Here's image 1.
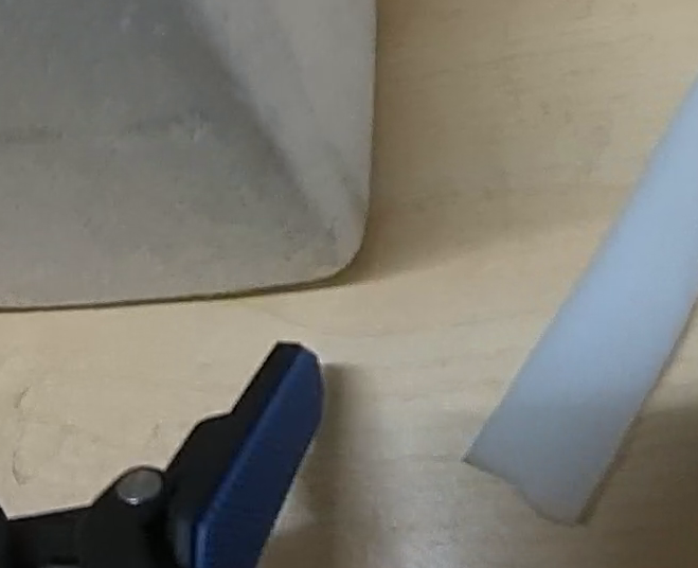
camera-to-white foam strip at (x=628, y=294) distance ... 11 centimeters
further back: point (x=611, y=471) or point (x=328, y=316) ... point (x=328, y=316)
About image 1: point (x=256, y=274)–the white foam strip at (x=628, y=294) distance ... 8 centimeters
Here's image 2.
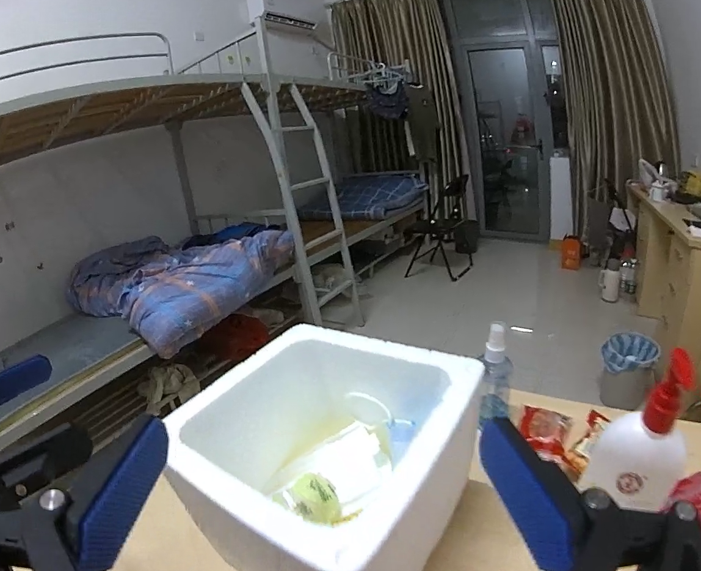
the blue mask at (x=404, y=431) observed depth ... 25 centimeters
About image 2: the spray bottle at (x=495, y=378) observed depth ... 38 centimeters
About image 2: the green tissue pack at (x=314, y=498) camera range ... 24 centimeters
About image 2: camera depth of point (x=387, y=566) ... 15 centimeters
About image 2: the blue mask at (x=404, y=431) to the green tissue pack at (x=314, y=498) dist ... 8 centimeters
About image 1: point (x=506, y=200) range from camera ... 14 centimeters
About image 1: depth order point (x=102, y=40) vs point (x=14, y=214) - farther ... point (x=14, y=214)
